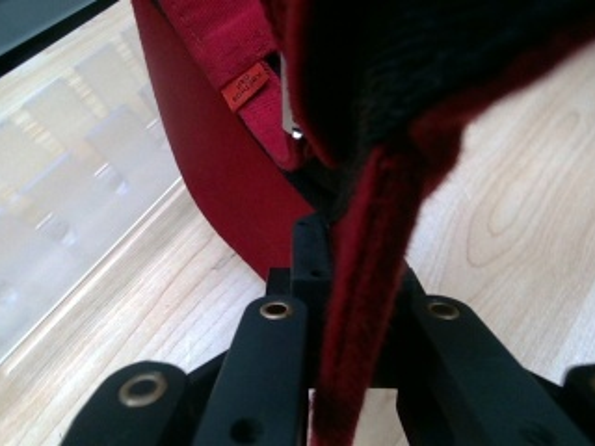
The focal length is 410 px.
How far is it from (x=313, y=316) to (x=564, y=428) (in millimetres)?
44

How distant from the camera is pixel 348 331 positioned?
0.065 metres

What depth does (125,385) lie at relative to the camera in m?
0.057

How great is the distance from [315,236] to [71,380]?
16.8 cm

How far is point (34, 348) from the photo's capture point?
0.207 meters

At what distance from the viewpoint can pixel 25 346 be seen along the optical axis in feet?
0.679

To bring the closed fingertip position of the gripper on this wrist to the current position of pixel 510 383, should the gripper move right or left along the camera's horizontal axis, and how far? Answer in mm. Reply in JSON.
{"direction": "right", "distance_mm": 20}

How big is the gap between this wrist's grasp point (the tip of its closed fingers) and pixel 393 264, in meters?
0.054

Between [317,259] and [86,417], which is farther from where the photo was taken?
[317,259]

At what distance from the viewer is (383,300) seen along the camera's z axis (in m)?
0.063

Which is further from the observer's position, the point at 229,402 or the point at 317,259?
the point at 317,259

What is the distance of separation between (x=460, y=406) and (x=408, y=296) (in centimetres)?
2.8

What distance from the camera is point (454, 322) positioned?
71 mm

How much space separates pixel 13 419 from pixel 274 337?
0.179 m

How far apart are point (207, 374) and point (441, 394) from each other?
37mm

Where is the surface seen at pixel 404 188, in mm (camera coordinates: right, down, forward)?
(14, -5, 55)

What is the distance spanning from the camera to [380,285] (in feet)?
0.201

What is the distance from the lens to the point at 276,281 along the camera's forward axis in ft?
0.305

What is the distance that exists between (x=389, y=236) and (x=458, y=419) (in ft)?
0.087

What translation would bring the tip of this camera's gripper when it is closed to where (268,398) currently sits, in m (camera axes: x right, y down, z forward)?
(-0.013, 0.016, -0.060)

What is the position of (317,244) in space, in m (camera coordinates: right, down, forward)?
(0.005, 0.005, 0.098)

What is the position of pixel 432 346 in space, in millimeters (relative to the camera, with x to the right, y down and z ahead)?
(22, 20, 65)

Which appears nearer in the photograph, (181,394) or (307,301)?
(181,394)

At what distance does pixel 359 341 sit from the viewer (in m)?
0.066
